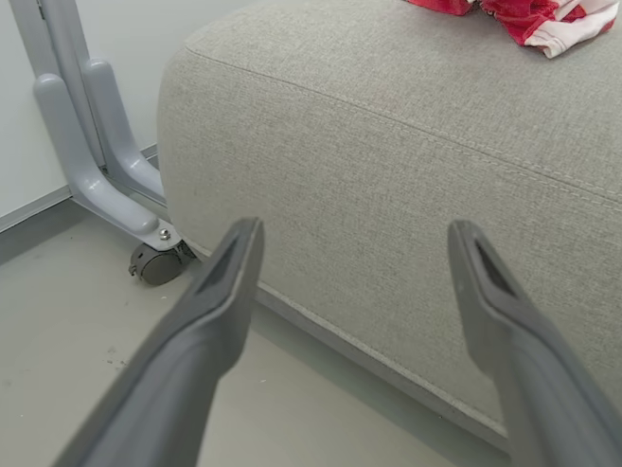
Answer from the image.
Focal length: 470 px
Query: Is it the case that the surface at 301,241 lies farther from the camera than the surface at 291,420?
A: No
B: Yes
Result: A
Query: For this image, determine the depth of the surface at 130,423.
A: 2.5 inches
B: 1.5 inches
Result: A
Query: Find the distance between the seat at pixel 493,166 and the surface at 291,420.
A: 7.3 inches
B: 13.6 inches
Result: B
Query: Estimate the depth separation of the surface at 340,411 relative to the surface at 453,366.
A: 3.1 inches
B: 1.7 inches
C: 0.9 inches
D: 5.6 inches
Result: D
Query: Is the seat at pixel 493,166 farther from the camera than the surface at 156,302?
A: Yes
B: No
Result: B
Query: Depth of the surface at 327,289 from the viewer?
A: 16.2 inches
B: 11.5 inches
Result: A
